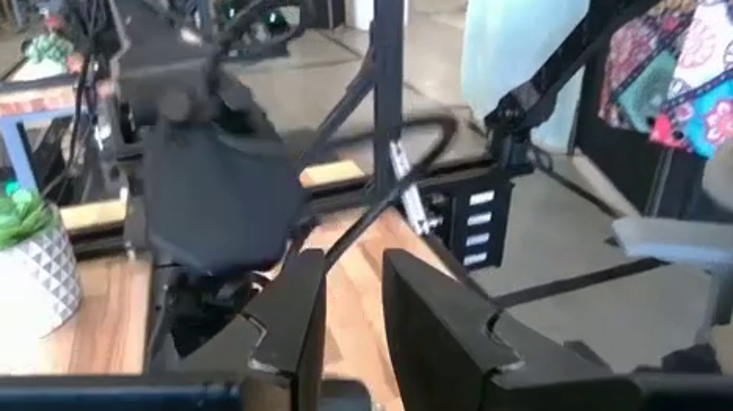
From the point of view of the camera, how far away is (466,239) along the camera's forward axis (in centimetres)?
95.8

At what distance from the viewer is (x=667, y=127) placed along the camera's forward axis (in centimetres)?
215.2

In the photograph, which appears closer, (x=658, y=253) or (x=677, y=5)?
(x=658, y=253)

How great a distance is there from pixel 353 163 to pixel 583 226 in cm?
183.2

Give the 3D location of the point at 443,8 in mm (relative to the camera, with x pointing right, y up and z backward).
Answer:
(837, 2175, -5628)

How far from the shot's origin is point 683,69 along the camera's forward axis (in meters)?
2.026

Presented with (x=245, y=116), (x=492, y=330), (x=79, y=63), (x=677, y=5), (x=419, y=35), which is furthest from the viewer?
(x=419, y=35)

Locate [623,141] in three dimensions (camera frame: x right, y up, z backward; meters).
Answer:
(1.219, 0.306, -2.536)

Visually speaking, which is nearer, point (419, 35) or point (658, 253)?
point (658, 253)

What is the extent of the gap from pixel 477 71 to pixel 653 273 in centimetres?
174.2

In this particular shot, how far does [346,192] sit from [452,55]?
4487 mm

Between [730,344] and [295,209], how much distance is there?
69.3 cm

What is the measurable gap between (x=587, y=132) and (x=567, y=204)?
1.752 ft

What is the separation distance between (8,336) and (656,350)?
1.878 m

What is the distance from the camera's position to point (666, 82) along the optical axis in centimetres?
213.9

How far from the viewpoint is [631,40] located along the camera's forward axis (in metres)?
2.335

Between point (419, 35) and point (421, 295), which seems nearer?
point (421, 295)

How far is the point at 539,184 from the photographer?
9.506 feet

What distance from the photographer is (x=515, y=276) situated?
7.069 feet

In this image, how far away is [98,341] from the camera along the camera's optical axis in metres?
0.581

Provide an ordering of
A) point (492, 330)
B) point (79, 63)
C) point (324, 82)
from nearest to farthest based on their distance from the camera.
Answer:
point (492, 330) < point (79, 63) < point (324, 82)

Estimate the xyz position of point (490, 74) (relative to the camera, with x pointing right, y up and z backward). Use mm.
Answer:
(772, 828, -3262)

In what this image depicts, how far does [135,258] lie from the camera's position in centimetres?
72.6
